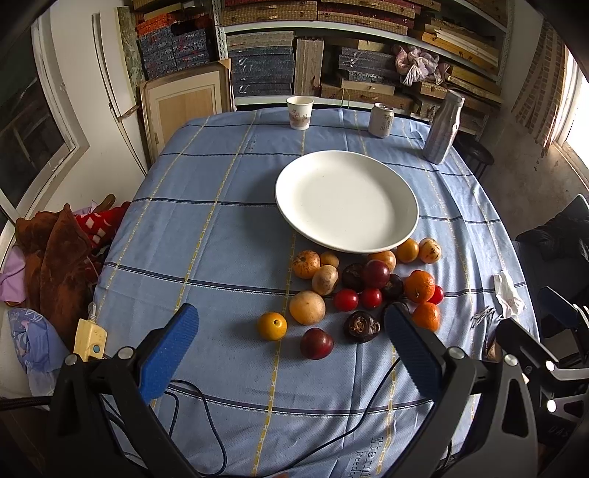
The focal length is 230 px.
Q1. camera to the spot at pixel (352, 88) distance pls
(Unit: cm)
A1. The camera is 112.1cm from the spot at pixel (352, 88).

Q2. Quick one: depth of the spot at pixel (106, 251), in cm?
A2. Around 57.6cm.

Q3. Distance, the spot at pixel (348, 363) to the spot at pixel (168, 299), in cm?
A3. Best guess: 27.4cm.

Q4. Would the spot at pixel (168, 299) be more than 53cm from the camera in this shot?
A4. No.

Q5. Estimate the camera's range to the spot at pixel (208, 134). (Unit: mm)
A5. Roughly 568mm.

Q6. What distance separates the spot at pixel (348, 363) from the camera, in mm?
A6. It's roughly 254mm from the lens.

